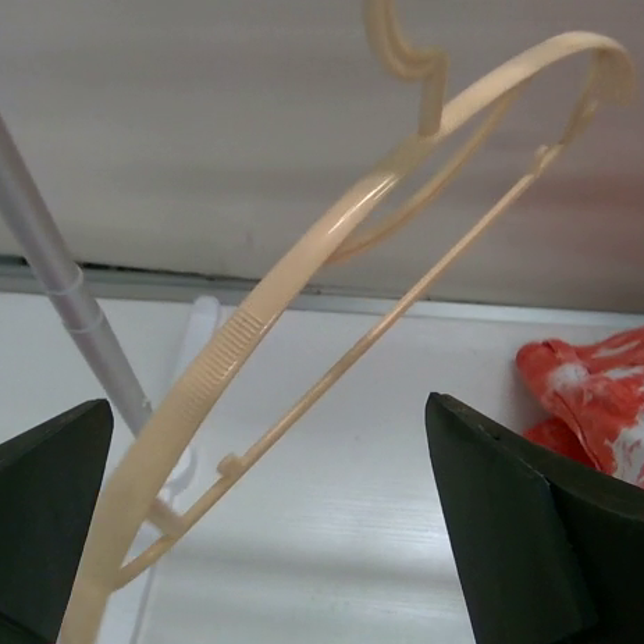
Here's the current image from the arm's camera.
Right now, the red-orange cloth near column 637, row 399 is 31 centimetres from the gripper tips.
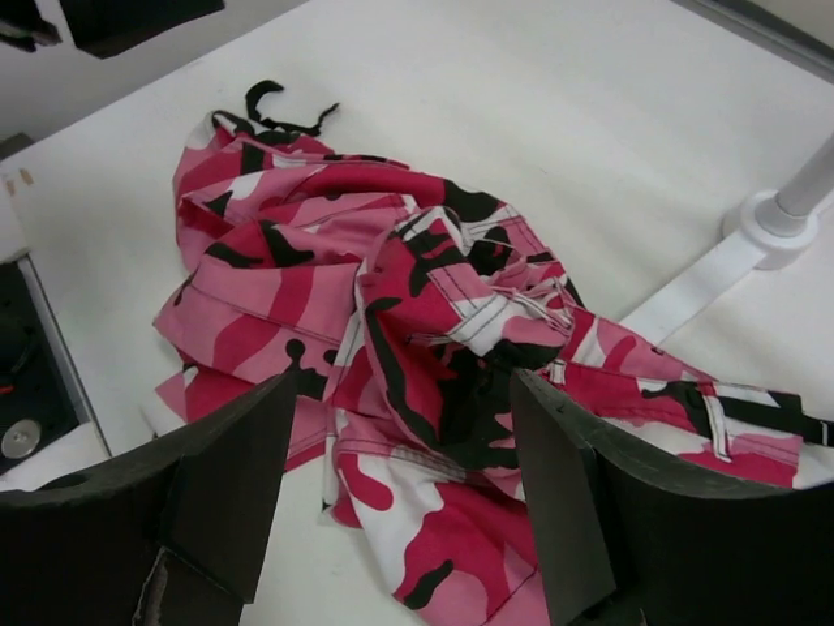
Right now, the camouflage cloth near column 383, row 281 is 12 centimetres from the gripper tips.
